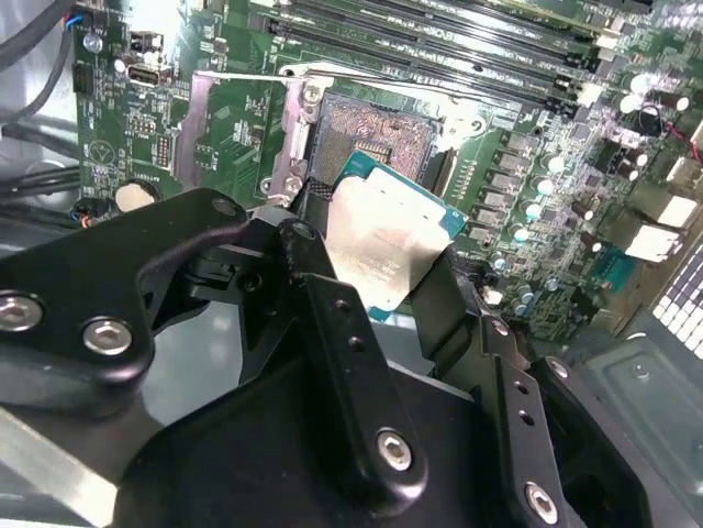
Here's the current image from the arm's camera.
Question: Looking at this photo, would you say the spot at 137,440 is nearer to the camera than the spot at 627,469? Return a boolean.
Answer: True

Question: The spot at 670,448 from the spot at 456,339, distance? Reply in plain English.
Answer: They're about 13.0 centimetres apart.

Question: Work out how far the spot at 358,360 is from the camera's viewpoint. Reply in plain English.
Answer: The spot at 358,360 sits about 7.7 centimetres away.

